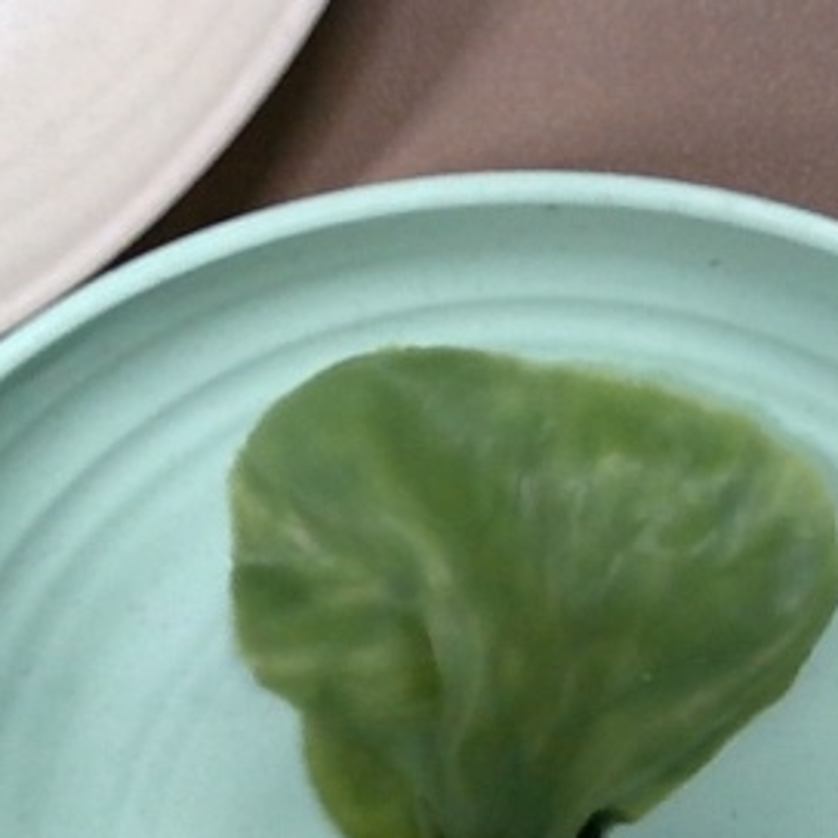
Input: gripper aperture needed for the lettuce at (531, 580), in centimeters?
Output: 6.2 centimeters.
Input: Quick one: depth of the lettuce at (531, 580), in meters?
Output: 0.135 meters.
